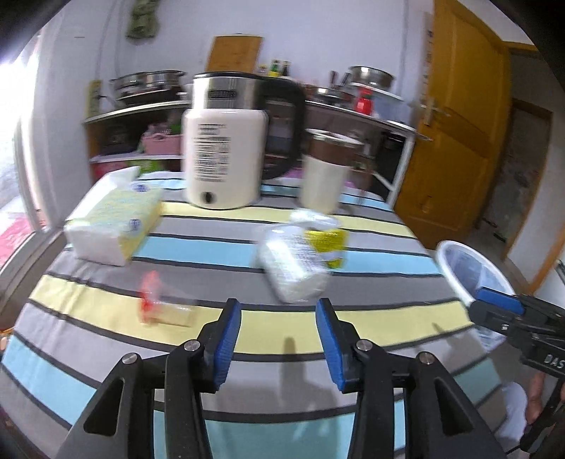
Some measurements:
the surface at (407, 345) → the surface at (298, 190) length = 355 mm
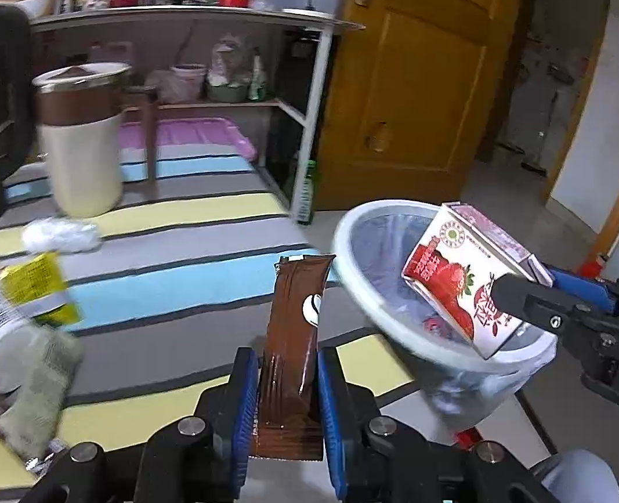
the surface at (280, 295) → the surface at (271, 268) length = 149 mm
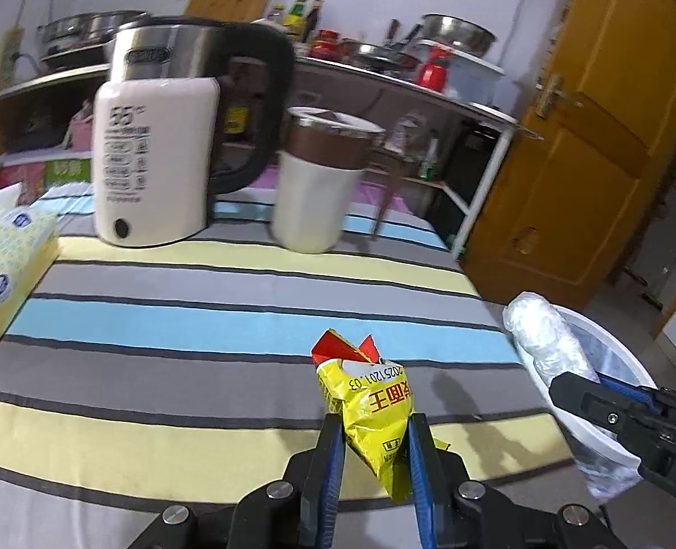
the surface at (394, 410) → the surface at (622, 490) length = 316 mm
